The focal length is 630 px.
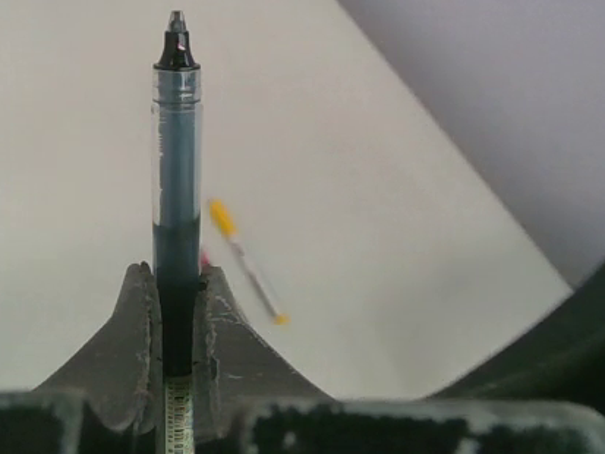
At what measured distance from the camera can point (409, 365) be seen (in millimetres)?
639

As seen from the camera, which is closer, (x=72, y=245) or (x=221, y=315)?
(x=221, y=315)

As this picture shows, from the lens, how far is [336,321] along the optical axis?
24.88 inches

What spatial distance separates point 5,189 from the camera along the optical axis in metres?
0.556

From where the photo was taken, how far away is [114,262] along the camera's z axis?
0.565 metres

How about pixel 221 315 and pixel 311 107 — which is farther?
pixel 311 107

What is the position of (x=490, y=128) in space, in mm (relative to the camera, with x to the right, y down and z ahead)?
(238, -129, 868)

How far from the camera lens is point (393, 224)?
73.1 centimetres

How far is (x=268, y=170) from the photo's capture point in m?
0.701

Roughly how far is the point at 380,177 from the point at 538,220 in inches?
8.69

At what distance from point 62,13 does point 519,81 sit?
561 mm

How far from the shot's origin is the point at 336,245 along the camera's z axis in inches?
26.89

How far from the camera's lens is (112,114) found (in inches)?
25.77

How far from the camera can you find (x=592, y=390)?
0.190 m

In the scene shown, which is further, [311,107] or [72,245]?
[311,107]

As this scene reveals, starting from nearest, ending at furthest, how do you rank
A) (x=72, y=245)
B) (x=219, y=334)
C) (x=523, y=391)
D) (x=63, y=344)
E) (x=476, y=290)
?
(x=219, y=334) < (x=523, y=391) < (x=63, y=344) < (x=72, y=245) < (x=476, y=290)

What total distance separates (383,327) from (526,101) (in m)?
0.359

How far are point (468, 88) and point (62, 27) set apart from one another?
52.8 centimetres

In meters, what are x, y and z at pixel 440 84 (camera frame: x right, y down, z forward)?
(0.183, -0.196, 0.900)

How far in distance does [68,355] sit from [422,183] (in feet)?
1.527

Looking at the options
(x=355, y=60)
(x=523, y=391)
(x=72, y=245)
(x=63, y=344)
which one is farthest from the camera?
(x=355, y=60)

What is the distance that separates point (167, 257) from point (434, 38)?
2.730 feet

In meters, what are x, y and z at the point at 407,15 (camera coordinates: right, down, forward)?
(0.143, -0.297, 0.909)
